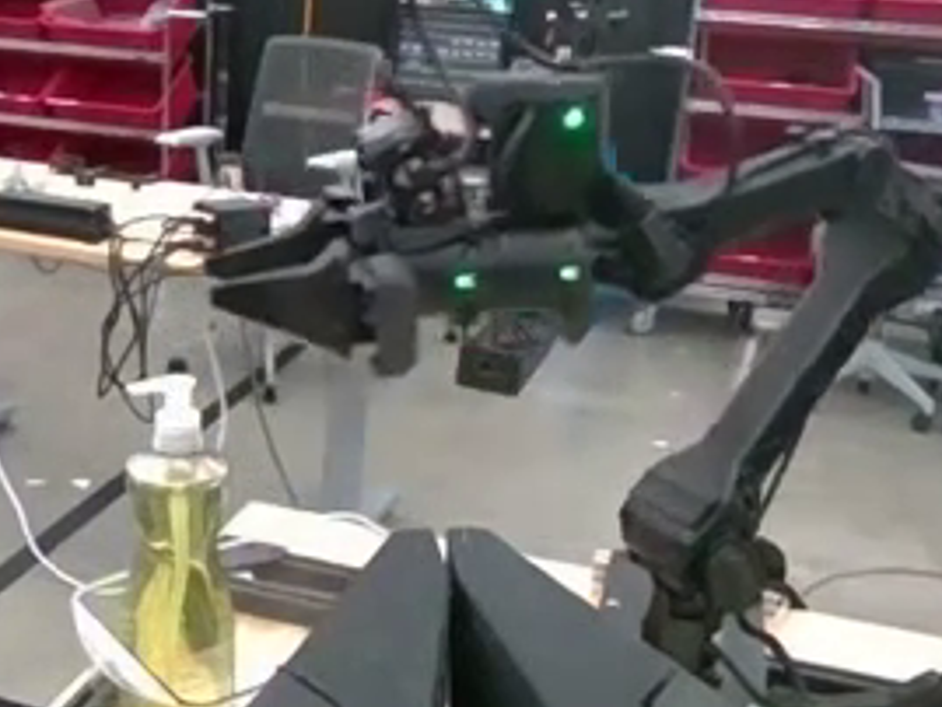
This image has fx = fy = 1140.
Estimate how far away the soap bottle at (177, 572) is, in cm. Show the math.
Physical span ~ 5.6 cm
Endpoints: (132, 571), (223, 574)
Apparent span = sqrt((223 - 132)**2 + (574 - 571)**2) = 91 px
Distance from the camera = focal length * physical span / apparent span = 1140 * 5.6 / 91 = 70.2 cm
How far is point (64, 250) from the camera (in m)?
2.255
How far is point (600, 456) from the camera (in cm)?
339.1
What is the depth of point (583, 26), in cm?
447.5
